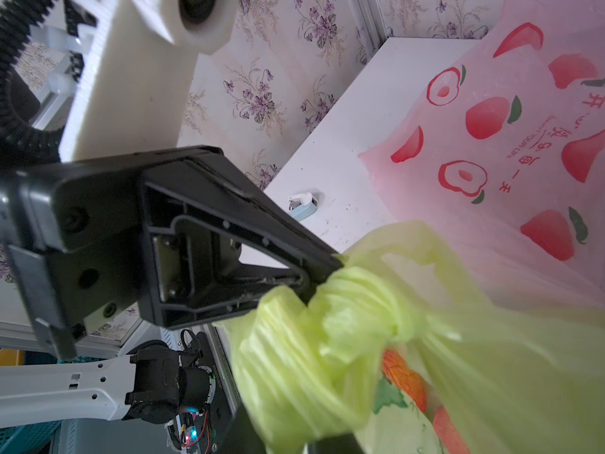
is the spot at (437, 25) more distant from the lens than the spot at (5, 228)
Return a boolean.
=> true
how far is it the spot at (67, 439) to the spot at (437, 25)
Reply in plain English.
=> Around 123.5 cm.
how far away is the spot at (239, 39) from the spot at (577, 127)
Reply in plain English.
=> It comes to 54.3 cm.
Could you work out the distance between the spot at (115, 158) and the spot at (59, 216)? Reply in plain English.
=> Straight line: 2.9 cm.
